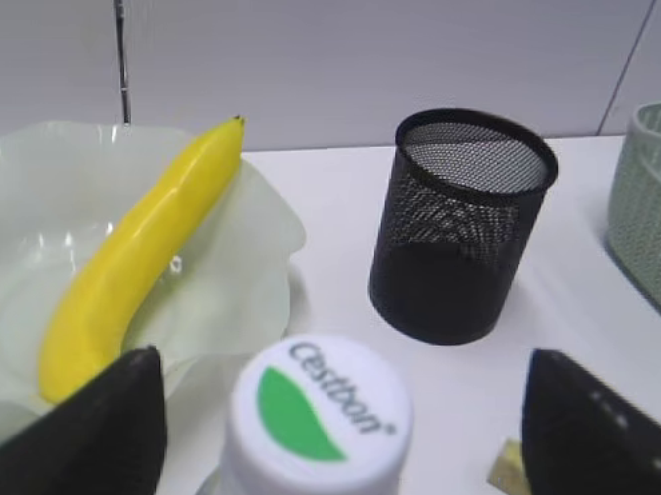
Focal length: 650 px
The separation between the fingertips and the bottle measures 0.029 m.
